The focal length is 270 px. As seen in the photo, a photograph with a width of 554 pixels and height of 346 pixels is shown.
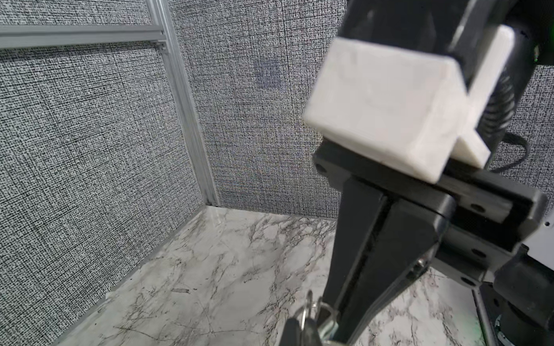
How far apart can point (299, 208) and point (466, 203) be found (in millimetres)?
698

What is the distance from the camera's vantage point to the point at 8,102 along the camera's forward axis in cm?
47.6

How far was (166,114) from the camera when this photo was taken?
76.3cm

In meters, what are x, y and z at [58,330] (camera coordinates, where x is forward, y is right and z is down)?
(0.537, -0.418, 0.284)

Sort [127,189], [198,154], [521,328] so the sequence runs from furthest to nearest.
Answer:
[198,154]
[127,189]
[521,328]

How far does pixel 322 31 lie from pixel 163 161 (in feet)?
1.71

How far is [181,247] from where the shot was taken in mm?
698

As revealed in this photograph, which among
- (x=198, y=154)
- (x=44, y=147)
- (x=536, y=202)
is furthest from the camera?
(x=198, y=154)

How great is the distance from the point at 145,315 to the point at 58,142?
1.159ft

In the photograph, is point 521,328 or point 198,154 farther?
point 198,154

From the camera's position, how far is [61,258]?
552 mm

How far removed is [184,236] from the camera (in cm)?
73.2

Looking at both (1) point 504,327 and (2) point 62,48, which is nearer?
(1) point 504,327

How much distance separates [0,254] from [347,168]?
0.62 m

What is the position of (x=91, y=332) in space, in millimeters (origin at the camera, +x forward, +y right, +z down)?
(515, -344, 279)

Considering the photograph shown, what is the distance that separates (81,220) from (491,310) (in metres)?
0.79

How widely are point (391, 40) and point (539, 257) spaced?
1.314 ft

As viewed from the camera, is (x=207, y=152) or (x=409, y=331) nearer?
(x=409, y=331)

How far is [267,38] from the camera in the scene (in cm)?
64.0

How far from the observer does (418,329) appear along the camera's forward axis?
0.41 meters

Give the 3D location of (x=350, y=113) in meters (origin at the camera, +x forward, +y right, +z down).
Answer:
(0.060, 0.017, -0.013)

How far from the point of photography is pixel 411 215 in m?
0.11

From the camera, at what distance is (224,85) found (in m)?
0.74
